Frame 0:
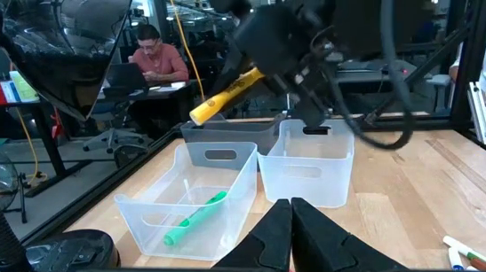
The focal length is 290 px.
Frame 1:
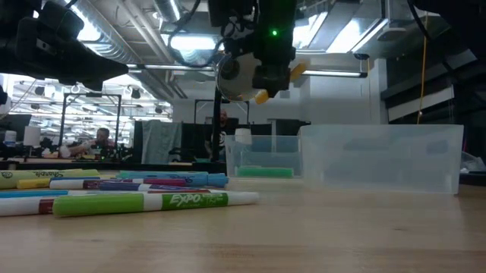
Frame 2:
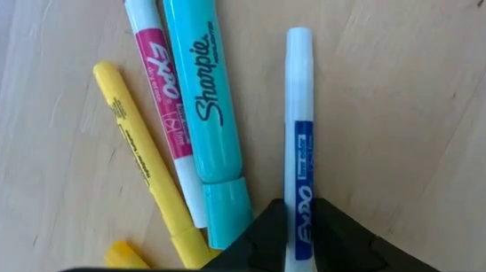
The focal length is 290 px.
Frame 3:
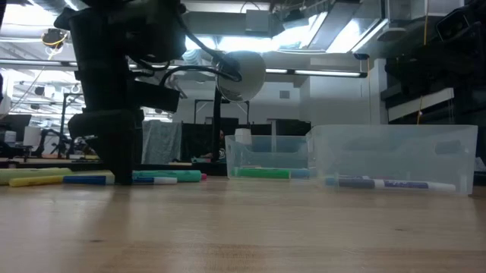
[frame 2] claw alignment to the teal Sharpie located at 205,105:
1.1 inches left / 1.6 inches up
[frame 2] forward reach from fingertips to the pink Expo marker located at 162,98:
0.3 inches
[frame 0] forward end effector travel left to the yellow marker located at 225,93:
9.7 inches
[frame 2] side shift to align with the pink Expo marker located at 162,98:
1.8 inches left
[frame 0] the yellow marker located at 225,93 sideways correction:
2.2 inches left
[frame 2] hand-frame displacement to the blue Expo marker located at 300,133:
0.1 inches right / 1.3 inches up / 0.1 inches back
